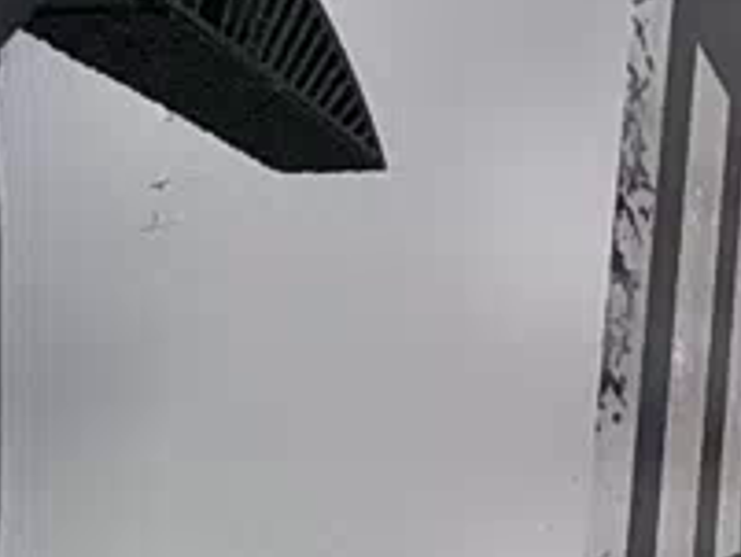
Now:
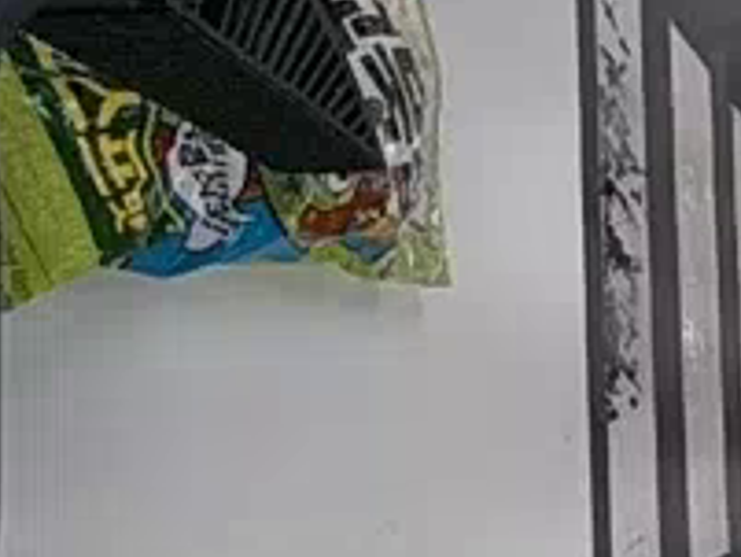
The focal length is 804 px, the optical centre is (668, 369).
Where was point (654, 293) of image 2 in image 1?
[649, 310]
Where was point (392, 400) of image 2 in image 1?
[413, 442]
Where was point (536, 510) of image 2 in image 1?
[534, 554]
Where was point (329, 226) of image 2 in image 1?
moved
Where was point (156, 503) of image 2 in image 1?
[178, 546]
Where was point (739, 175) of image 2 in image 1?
out of view
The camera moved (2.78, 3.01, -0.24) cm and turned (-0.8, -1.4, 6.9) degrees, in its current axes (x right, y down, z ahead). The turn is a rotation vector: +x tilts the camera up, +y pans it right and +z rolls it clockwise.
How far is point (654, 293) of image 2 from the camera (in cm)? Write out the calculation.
Same point in image 1: (649, 310)
Lens distortion: small
Corrected for the turn = (649, 310) rotated by (0.8, 1.4, -6.9) degrees = (661, 300)
Disparity in x = 661 - 654 = 7 px, too small to triangulate
Estimated depth ≈ 290.9 cm
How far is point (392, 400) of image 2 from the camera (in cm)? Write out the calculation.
Same point in image 1: (413, 442)
Lens distortion: small
Corrected for the turn = (413, 442) rotated by (0.8, 1.4, -6.9) degrees = (445, 459)
Disparity in y = 459 - 400 = 59 px
Pixels from centre = 459 - 369 = 90 px
Depth = (focal length * move down - pixels from centre * move ahead) / disparity = (804 * 3.01 - 90 * (-0.24)) / 59 = (2420.04 - (-21.6)) / 59 = 2441.64 / 59 = 41.4 cm
